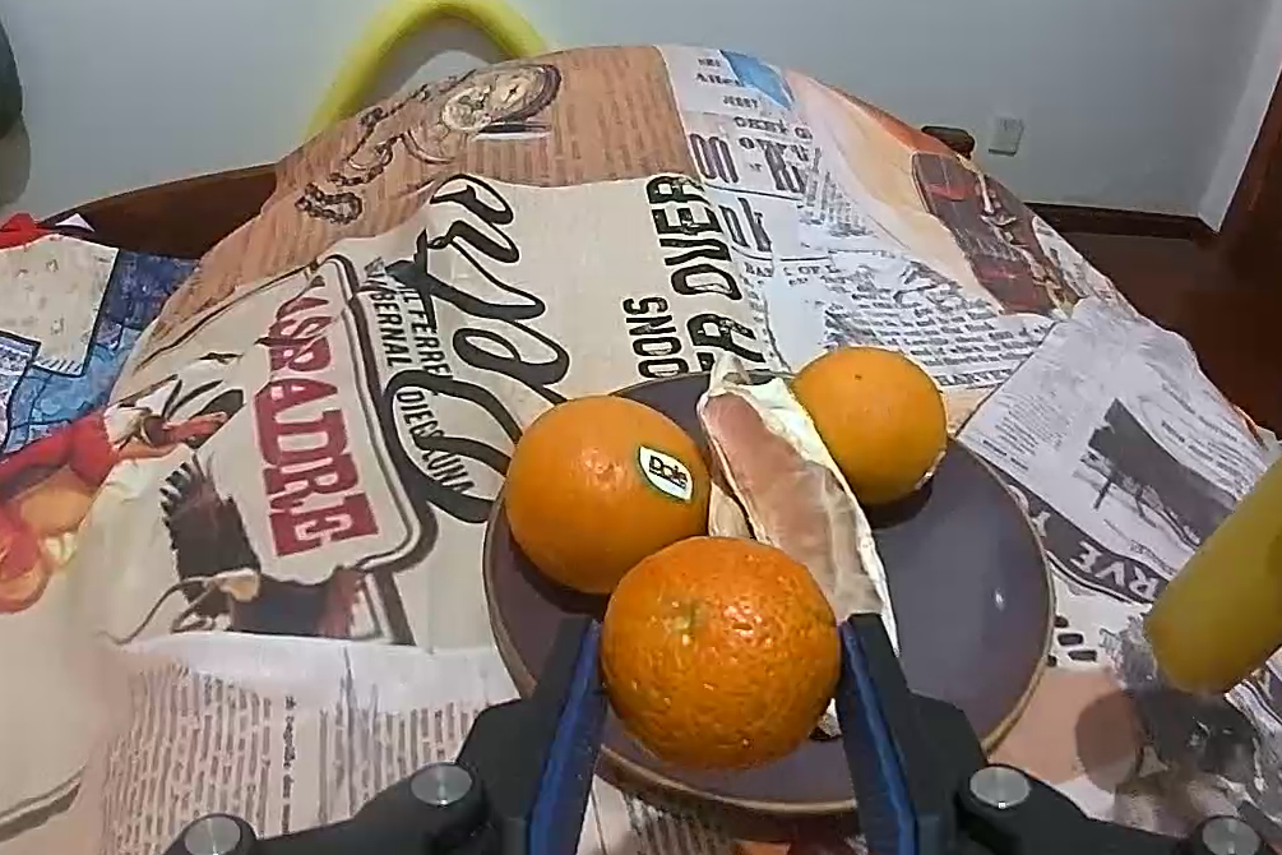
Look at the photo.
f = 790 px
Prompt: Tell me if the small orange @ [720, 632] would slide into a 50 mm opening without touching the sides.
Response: yes

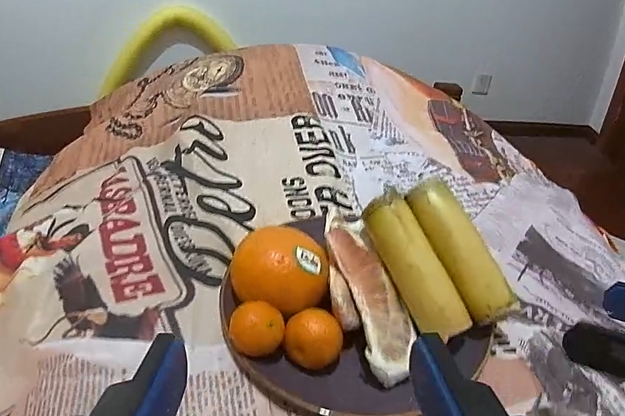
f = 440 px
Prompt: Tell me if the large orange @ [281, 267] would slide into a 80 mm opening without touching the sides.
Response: yes

